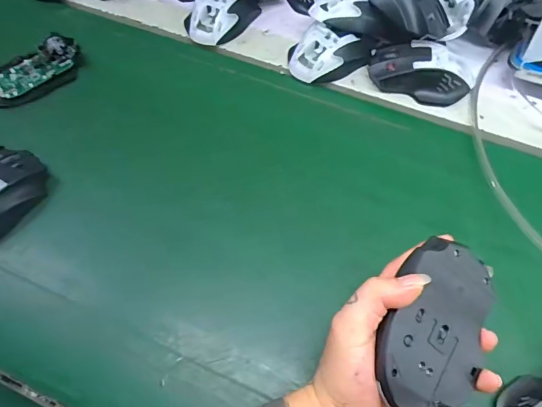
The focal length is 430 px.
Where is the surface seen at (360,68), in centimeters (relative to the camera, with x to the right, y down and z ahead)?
(10.6, -15.9, 50.6)

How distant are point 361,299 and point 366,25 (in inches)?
13.98

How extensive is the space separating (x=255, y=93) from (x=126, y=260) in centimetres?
23.4

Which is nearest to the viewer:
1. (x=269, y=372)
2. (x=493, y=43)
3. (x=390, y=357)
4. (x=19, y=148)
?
(x=390, y=357)

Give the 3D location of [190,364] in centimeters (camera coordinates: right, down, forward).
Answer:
(-6.8, 13.6, 36.4)

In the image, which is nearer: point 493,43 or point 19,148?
point 19,148

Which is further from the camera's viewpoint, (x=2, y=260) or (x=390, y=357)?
(x=2, y=260)

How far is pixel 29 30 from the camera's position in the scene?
0.543m

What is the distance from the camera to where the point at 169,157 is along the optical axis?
474 millimetres

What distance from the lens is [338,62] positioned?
0.490 meters

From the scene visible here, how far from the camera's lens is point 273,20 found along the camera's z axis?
0.553 meters

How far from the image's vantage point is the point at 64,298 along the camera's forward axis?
1.318 feet

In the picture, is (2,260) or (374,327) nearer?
(374,327)

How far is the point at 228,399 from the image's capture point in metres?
0.341

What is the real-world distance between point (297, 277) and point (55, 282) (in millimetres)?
229

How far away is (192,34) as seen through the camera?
0.532 m

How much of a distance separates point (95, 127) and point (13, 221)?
13.4cm

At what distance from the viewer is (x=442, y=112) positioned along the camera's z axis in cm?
47.5

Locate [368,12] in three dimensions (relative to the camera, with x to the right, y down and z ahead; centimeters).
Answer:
(11.1, -21.7, 48.8)

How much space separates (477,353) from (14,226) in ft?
1.356

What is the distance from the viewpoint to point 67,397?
35.6 cm

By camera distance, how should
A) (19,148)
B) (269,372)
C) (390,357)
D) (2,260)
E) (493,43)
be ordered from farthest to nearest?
(493,43) > (19,148) > (2,260) > (269,372) > (390,357)

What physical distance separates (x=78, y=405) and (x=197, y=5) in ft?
1.485
